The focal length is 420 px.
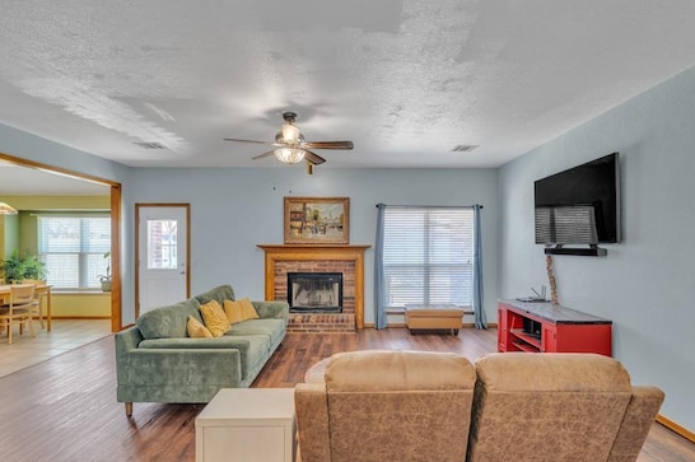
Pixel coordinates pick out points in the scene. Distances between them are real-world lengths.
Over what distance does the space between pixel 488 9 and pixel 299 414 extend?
2.19 metres

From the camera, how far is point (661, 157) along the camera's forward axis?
3.20 m

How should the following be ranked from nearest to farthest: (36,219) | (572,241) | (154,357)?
(154,357), (572,241), (36,219)

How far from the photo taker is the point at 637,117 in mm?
3477

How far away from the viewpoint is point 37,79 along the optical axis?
10.4 feet

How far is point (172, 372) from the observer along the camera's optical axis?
3.26 m

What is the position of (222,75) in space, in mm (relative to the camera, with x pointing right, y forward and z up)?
(-911, 3075, 1126)

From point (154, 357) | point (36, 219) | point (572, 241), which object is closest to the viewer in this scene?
point (154, 357)

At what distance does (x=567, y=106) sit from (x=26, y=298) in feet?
24.5

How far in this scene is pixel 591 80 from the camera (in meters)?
3.17

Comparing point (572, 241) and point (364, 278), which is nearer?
point (572, 241)

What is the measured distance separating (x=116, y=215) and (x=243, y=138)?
10.1ft

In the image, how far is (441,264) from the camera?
6.91m

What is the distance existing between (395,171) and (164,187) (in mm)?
3818

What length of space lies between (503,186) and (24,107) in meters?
6.11

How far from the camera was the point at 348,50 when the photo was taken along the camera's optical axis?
2692 mm

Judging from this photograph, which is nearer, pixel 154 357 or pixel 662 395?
pixel 662 395

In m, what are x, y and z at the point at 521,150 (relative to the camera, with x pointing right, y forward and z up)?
(2.34, 5.60, 1.07)

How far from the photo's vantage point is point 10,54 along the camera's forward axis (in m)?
2.74

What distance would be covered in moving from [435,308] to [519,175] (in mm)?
2329

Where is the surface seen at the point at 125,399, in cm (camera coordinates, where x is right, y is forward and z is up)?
(-177, 329, -134)

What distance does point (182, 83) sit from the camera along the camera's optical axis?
3.23 m

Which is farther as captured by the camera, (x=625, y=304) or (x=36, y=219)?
(x=36, y=219)
